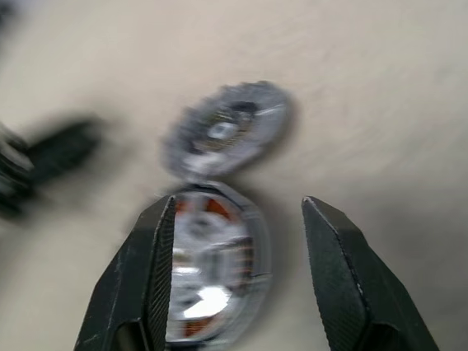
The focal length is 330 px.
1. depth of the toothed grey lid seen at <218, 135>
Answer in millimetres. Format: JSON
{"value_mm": 191}
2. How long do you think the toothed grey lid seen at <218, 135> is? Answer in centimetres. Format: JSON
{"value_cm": 8.4}
